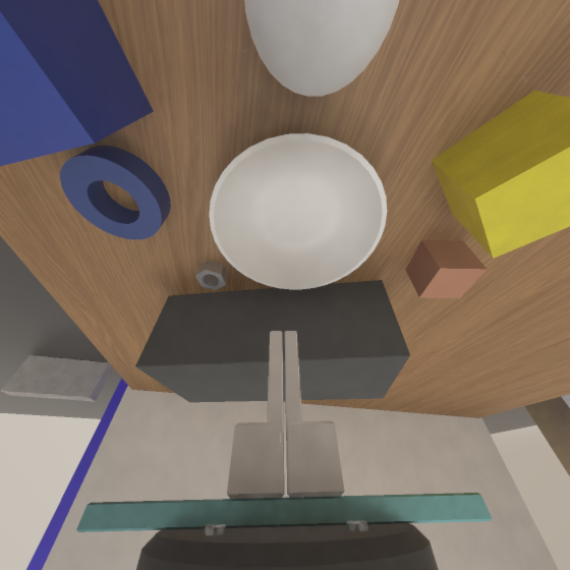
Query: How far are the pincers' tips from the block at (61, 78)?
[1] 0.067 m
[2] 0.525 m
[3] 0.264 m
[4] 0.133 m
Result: 4
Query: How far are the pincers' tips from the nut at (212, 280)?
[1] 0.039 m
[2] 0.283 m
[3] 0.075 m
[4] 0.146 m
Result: 4
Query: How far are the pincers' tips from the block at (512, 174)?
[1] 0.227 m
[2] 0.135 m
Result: 2
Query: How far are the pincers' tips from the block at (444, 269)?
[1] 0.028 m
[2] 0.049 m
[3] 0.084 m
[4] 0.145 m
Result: 4
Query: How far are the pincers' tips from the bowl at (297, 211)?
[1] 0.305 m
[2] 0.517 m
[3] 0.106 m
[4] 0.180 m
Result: 3
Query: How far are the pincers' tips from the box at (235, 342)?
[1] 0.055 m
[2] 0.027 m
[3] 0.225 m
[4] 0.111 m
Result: 4
